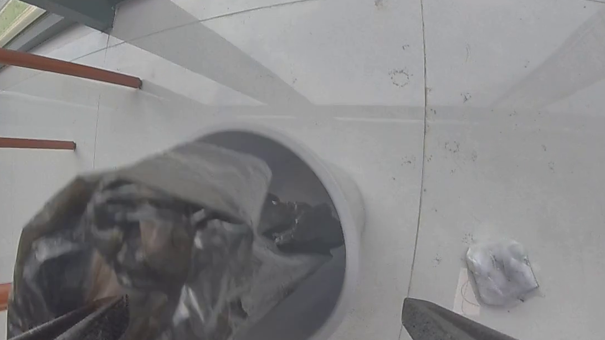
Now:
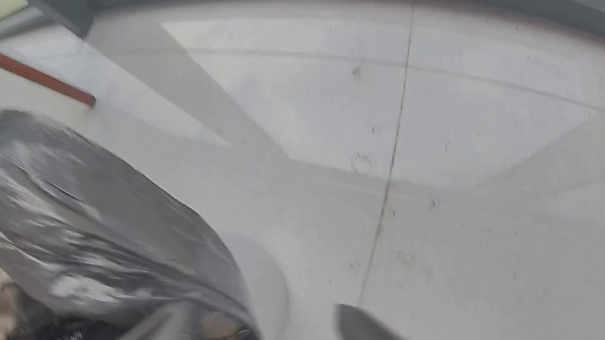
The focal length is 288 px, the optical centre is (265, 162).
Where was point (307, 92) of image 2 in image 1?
[339, 29]
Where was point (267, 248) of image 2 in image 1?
[335, 166]
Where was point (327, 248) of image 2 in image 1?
[387, 154]
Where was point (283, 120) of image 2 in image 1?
[324, 56]
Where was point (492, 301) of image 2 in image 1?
[531, 174]
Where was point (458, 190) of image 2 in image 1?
[484, 85]
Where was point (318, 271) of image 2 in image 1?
[383, 175]
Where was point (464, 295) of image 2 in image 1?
[507, 172]
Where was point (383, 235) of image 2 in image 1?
[431, 133]
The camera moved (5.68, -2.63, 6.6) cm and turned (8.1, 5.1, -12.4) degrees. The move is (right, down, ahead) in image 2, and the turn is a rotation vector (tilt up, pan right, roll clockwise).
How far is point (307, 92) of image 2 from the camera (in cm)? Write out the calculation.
In image 1: (339, 29)
Lens distortion: too large to triangulate
Depth ≈ 40.6 cm
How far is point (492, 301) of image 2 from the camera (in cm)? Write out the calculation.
In image 1: (531, 174)
Lens distortion: too large to triangulate
Depth ≈ 26.4 cm
